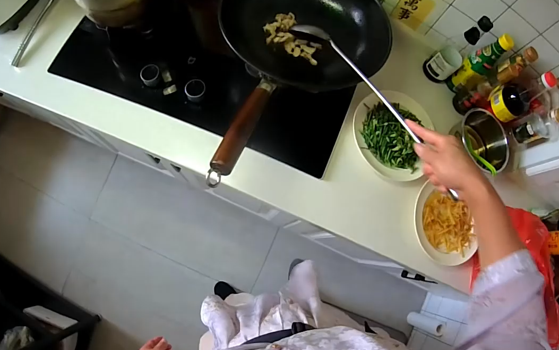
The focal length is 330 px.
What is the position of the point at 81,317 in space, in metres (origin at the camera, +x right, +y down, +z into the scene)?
(-0.865, 0.603, 1.139)

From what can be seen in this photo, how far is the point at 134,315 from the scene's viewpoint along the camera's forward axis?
120.7 centimetres

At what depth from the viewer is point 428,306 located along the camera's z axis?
1.257m

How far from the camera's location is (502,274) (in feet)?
1.039

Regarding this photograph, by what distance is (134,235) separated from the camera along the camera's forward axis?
1.254 m

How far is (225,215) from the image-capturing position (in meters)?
1.271

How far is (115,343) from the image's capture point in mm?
1151

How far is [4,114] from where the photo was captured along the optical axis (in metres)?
1.151

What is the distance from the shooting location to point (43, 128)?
3.946 ft

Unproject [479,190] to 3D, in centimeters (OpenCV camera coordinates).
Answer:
(24.5, 1.1, 34.5)

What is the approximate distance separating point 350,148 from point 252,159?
20.0cm

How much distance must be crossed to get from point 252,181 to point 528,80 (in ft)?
2.263

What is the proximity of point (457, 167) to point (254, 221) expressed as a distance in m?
0.989

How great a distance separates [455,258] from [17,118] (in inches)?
70.26

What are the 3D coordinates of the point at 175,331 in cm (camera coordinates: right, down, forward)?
(-44.0, 65.5, 122.1)

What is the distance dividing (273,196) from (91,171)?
101.1 centimetres

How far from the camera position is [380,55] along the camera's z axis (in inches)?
24.69
